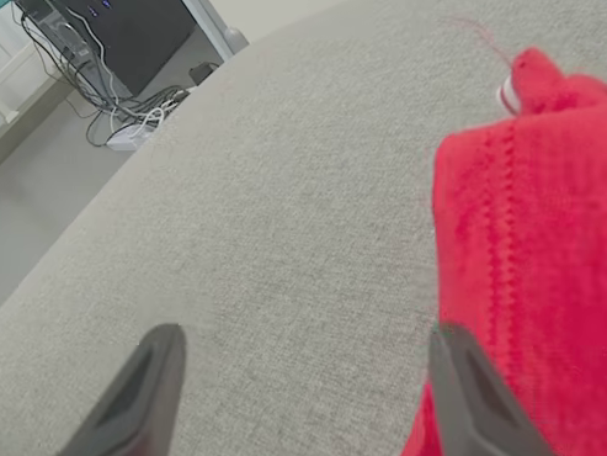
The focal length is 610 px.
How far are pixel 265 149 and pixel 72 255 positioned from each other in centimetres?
18.3

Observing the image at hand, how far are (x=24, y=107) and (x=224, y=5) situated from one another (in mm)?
2149

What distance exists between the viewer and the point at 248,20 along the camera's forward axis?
41.05 inches

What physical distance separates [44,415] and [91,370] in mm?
34

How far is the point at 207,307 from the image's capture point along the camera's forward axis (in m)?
0.263

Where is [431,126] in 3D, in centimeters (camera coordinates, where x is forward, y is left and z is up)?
(25.9, -5.3, 4.2)

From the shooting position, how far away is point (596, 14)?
10.00 inches

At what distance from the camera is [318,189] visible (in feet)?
0.913

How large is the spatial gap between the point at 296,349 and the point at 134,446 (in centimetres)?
13.1

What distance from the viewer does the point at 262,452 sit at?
0.599 ft

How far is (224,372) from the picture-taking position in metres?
0.221

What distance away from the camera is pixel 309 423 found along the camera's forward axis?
17.9cm

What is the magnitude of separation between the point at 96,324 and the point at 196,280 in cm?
8.1

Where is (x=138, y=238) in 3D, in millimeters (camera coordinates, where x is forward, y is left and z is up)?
(381, 105, -7)

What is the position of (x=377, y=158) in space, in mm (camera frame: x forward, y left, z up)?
(265, -31, 29)

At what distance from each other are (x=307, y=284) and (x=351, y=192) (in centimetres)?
4.9

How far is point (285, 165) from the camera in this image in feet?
1.054

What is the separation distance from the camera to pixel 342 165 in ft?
0.923
